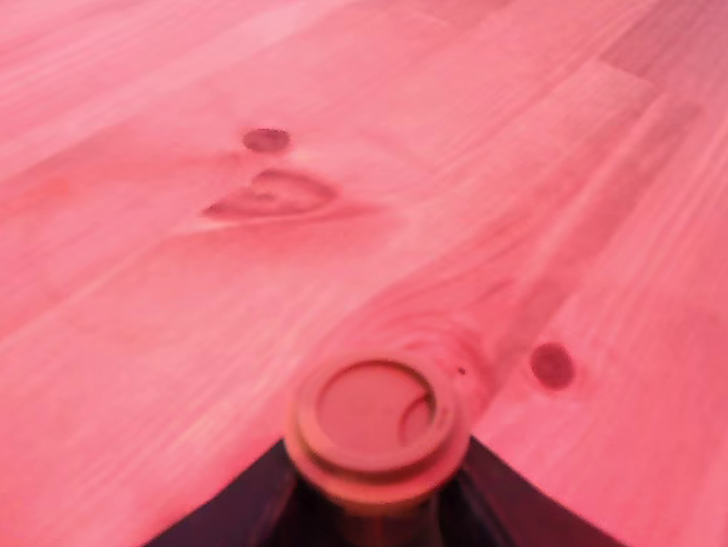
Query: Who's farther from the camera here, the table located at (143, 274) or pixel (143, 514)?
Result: table located at (143, 274)
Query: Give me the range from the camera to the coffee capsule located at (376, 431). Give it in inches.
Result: 3.9
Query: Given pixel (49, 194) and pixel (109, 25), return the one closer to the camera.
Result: pixel (49, 194)
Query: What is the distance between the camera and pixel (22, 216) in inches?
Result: 6.6
